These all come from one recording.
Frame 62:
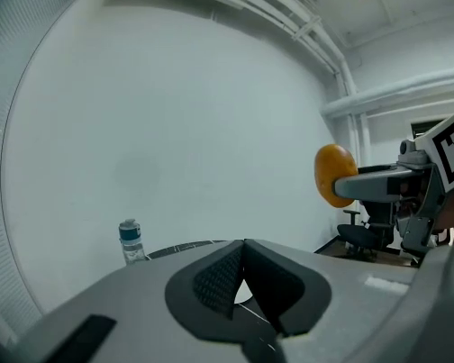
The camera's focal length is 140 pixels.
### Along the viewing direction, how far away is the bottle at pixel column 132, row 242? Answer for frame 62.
39.3 centimetres.

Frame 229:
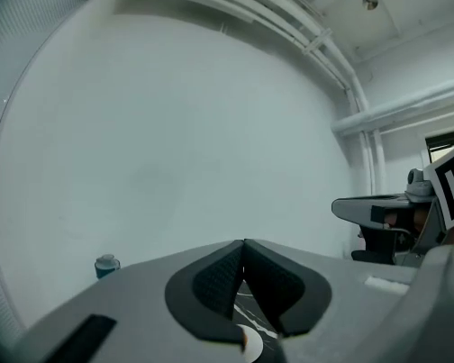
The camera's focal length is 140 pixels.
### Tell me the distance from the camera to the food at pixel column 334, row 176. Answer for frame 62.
13.7 centimetres.

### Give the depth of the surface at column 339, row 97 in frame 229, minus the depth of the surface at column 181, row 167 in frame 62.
69.4 centimetres.

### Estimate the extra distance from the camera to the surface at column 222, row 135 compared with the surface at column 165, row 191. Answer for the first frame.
13.9 centimetres.

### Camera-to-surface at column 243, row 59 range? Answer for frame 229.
95.9 centimetres.

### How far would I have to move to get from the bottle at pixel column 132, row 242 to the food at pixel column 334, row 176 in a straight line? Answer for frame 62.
54.9 centimetres.

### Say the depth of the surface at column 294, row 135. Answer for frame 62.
124.0 centimetres.

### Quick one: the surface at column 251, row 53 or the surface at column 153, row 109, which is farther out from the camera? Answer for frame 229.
The surface at column 251, row 53.

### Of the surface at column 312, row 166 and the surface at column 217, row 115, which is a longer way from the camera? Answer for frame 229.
The surface at column 312, row 166.

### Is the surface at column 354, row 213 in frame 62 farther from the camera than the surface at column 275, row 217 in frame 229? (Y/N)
Y.

